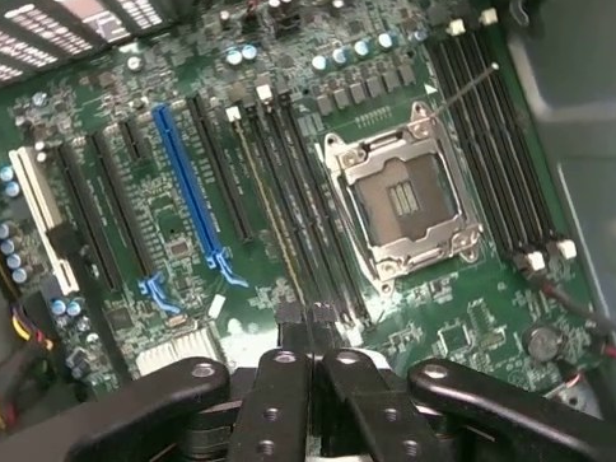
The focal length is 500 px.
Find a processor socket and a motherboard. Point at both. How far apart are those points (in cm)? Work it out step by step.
Processor socket: pixel (399, 183), depth ≈ 30.0 cm
Motherboard: pixel (320, 141), depth ≈ 29.8 cm
Difference across the image ≈ 5.4 cm
Depth difference = 30.0 − 29.8 = 0.2 cm
Total distance = √(difference across the image² + depth difference²) = √(5.4² + 0.2²) = 5.4 cm
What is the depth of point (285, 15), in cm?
28.4
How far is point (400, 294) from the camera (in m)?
0.30
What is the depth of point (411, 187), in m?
0.30
